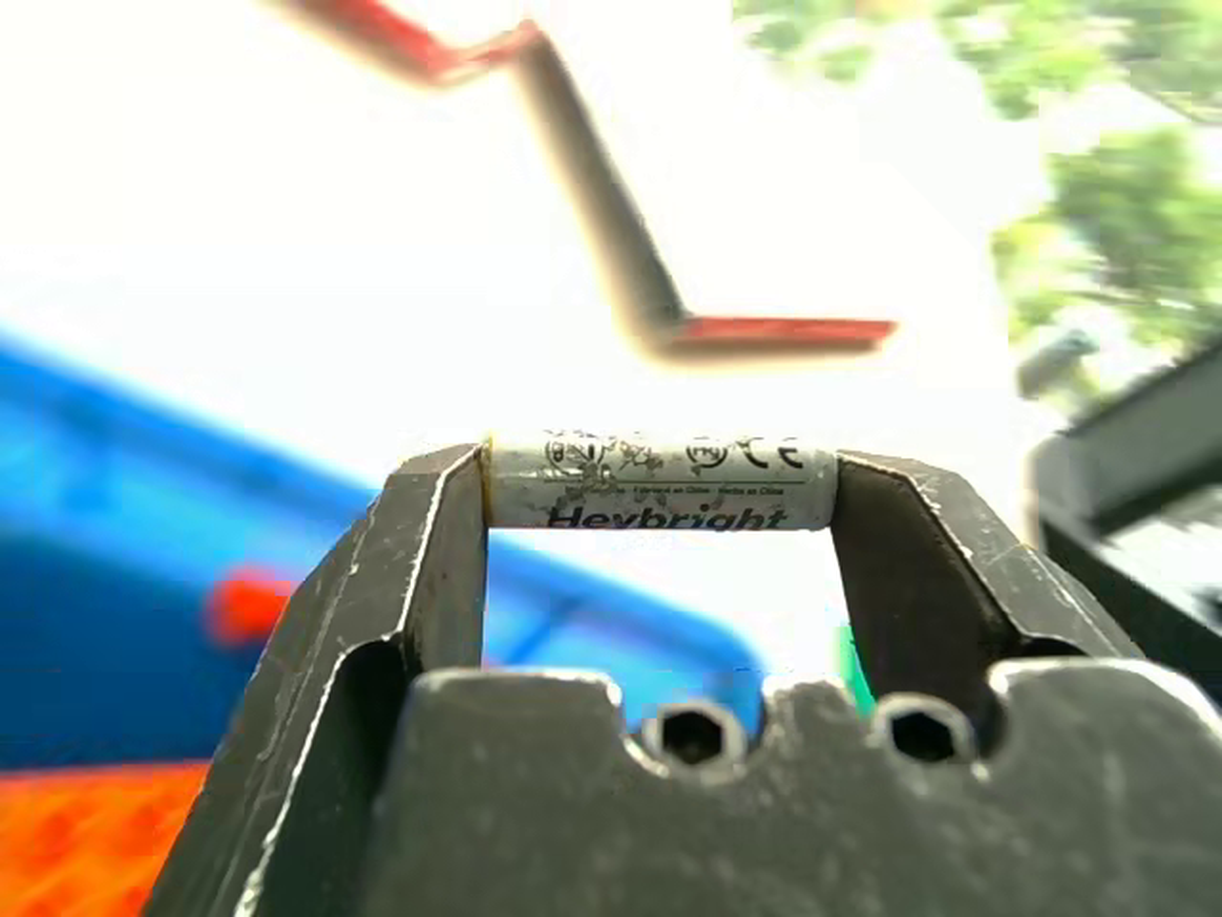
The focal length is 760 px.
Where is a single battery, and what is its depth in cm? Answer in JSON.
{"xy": [663, 484], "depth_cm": 10.5}
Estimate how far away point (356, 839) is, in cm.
6.0
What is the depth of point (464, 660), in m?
0.076
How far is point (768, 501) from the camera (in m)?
0.106
